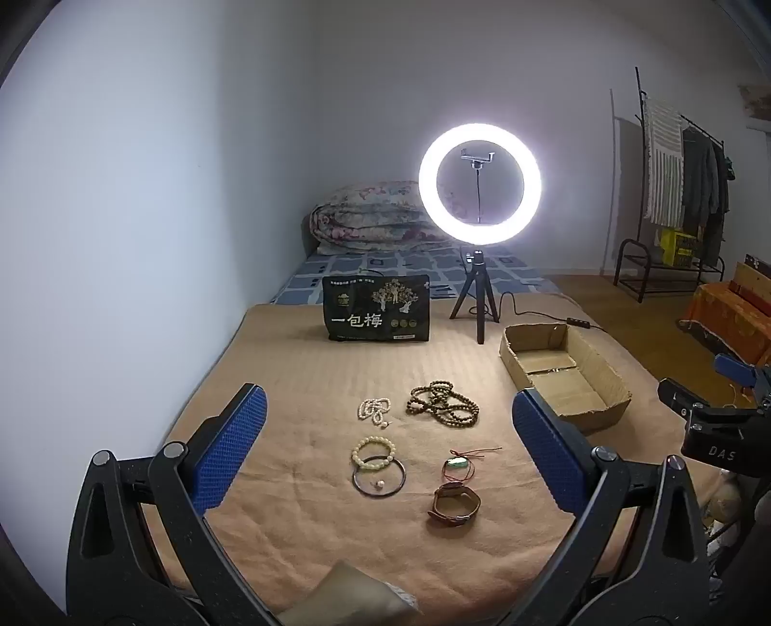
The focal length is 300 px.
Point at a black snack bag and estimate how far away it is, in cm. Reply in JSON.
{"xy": [377, 308], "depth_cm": 64.7}
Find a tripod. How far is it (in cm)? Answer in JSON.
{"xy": [480, 282], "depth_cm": 64.5}
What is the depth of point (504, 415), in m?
0.43
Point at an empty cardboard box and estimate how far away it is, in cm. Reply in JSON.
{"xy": [603, 381], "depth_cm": 42.3}
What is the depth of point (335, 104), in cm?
147.4
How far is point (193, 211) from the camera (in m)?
0.51
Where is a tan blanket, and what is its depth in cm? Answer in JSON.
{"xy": [299, 530], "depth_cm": 26.9}
